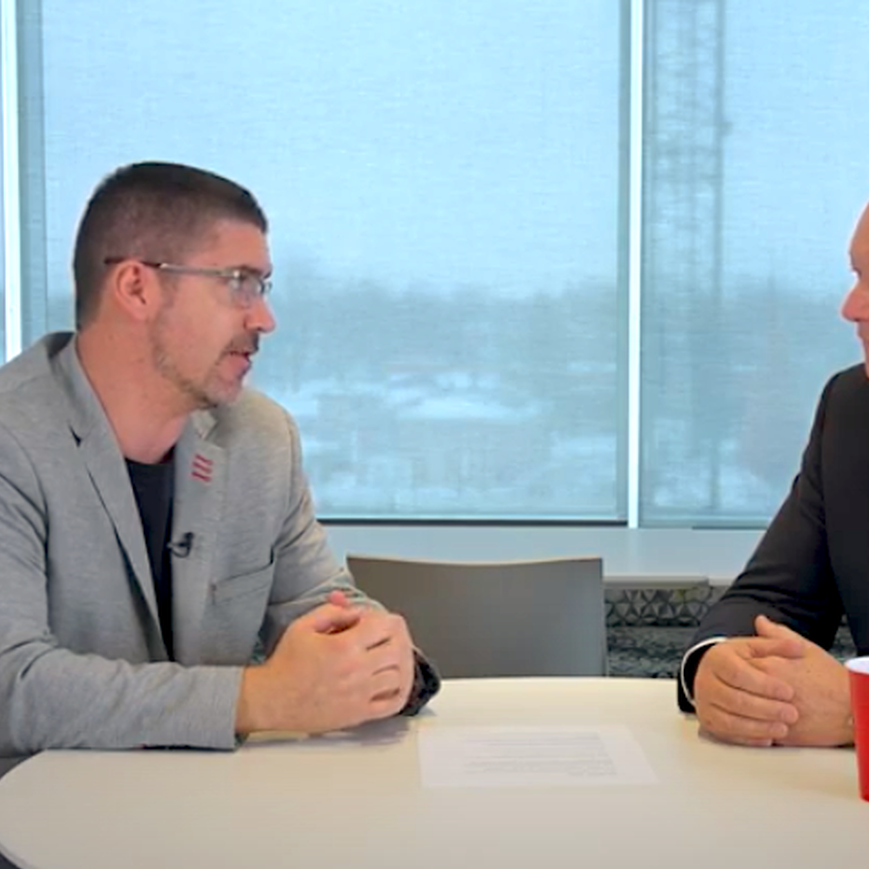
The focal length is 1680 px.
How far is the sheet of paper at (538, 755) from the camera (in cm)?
174.5
